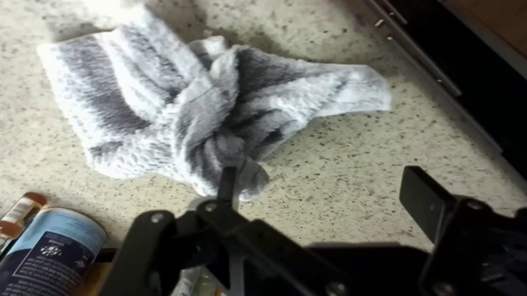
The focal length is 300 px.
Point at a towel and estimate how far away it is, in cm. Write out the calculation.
Location: (180, 109)
Opposite edges: (185, 182), (224, 37)
Size in the image = sqrt((224 - 185)**2 + (182 - 37)**2) = 150 px
True size ~ 9.9 cm
Distance from the camera = focal length * true size / size in the image = 300 * 9.9 / 150 = 19.8 cm
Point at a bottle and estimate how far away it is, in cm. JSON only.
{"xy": [15, 221], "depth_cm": 32.4}
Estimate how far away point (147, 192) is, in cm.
32.8
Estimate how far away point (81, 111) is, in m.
0.221
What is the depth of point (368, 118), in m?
0.239
